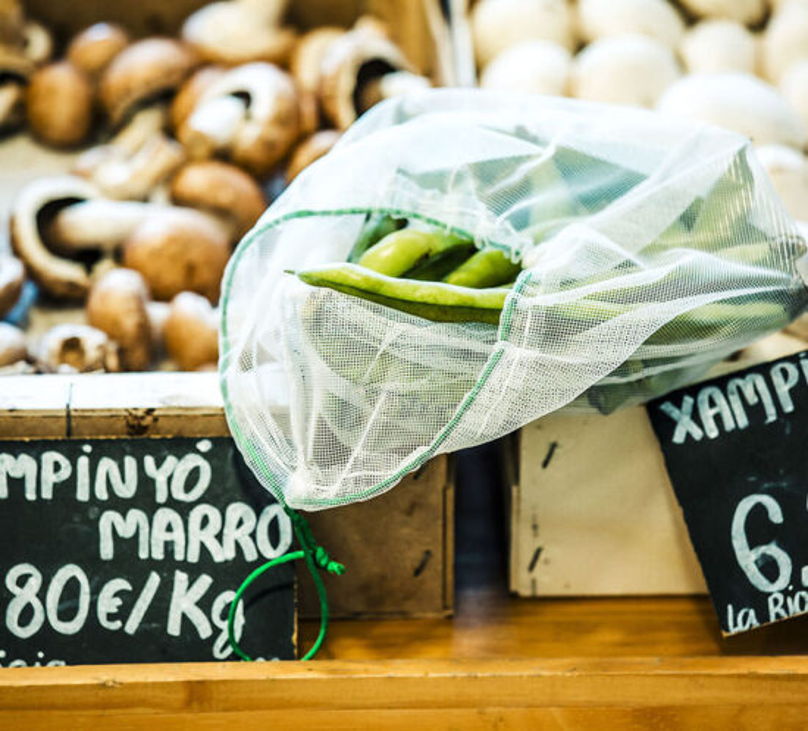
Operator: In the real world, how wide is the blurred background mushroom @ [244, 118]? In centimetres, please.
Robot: Approx. 5.4 centimetres.
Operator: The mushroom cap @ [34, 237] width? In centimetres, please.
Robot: Approx. 5.6 centimetres.
